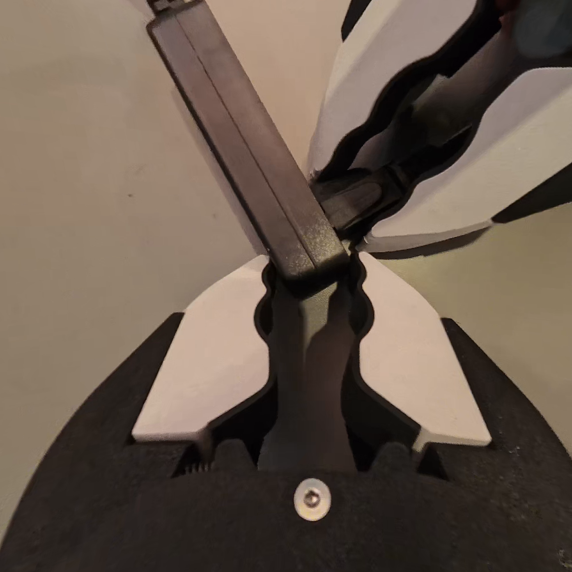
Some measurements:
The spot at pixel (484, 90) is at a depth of 0.136 m.
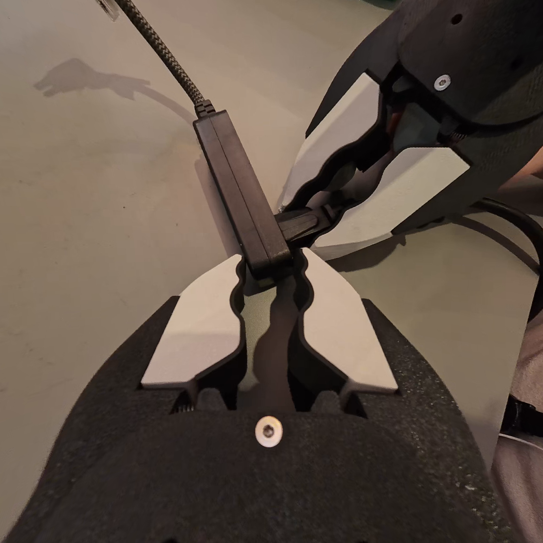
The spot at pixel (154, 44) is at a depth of 0.154 m.
